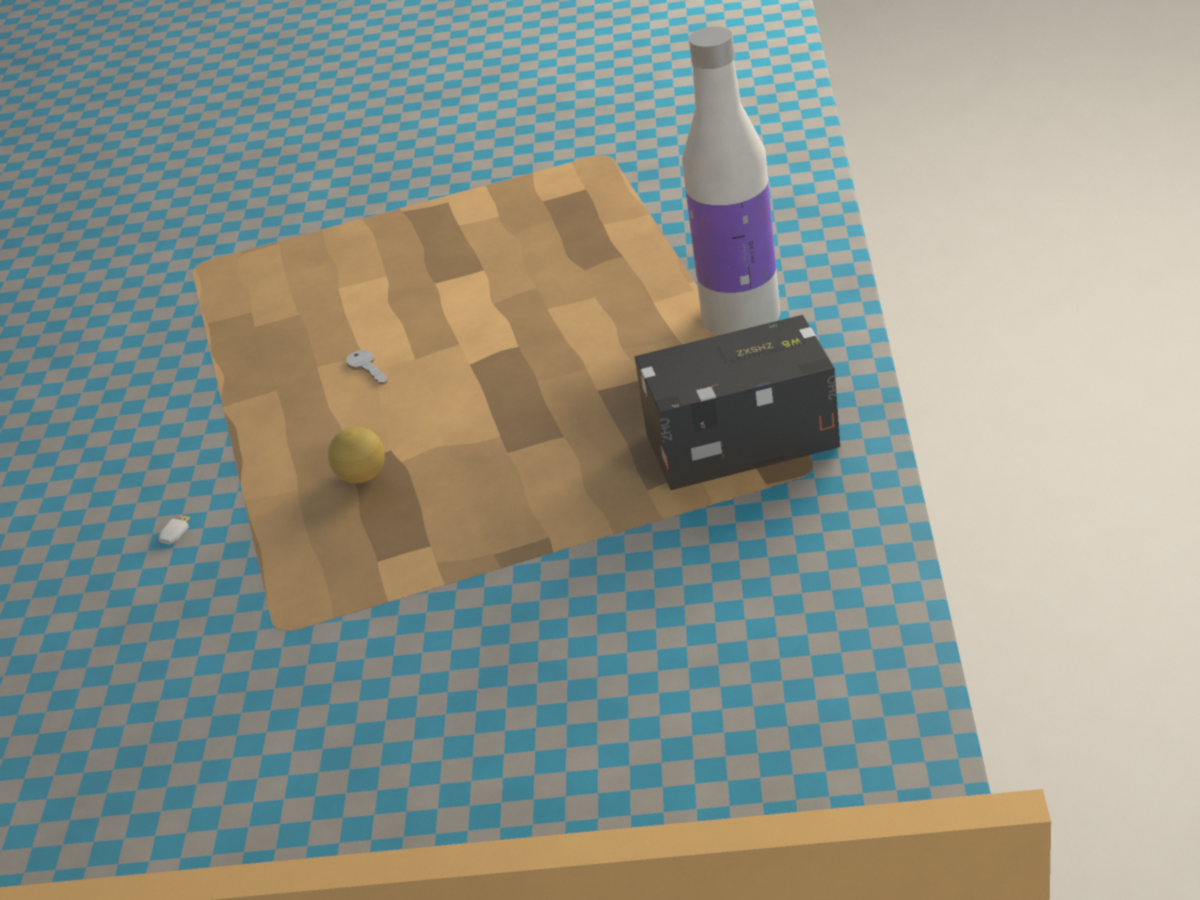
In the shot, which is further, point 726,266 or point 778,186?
point 778,186

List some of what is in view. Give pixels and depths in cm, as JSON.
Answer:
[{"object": "plug", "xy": [174, 530], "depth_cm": 127.5}, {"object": "box", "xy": [738, 401], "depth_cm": 121.3}]

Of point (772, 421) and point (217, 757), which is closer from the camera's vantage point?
point (217, 757)

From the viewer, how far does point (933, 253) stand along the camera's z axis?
8.746 feet

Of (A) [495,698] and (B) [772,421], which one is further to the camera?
(B) [772,421]

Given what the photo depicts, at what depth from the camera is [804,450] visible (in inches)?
49.23

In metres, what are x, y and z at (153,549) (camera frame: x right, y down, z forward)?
(-0.310, 0.069, 1.273)

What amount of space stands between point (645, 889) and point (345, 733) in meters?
0.286

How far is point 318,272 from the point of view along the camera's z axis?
153.4cm

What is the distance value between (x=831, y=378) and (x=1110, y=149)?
1.774 meters

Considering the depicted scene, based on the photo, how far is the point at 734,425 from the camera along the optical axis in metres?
1.224

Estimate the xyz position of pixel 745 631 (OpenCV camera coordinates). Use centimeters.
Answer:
(8.9, 11.2, 113.0)

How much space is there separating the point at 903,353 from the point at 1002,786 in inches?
30.32

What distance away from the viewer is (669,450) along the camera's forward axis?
1224 mm

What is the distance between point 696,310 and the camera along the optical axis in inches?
55.59

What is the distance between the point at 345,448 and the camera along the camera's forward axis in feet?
4.180

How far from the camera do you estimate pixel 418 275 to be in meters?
1.508

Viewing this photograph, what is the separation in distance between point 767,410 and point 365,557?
28.7 cm
